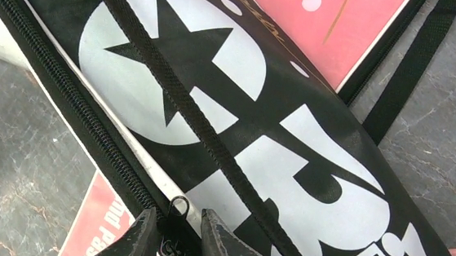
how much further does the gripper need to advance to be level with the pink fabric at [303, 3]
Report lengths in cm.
Approx. 23 centimeters.

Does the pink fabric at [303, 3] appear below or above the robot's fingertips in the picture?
In the picture, the pink fabric at [303, 3] is above the robot's fingertips.

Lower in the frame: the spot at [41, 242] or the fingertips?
In the frame, the spot at [41, 242] appears lower than the fingertips.

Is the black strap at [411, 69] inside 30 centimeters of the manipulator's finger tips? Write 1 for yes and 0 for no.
1

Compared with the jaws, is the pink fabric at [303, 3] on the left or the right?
Hmm, right.

